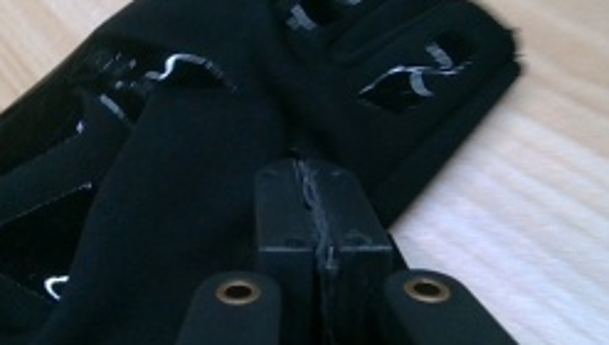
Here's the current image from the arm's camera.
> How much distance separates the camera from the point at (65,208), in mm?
109
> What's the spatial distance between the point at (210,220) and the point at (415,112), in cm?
5
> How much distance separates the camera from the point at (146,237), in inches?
4
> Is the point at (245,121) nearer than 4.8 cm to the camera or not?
no
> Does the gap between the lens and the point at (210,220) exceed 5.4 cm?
yes
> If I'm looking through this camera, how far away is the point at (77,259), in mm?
99
